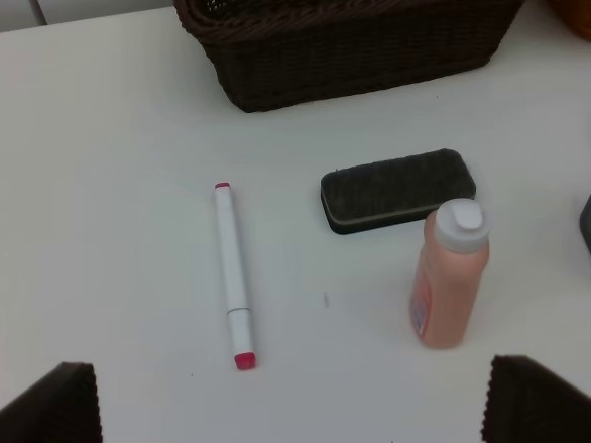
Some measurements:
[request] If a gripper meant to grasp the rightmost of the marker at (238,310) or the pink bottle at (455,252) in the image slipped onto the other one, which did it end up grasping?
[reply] The marker.
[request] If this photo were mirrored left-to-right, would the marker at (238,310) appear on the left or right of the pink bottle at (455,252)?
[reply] Right.
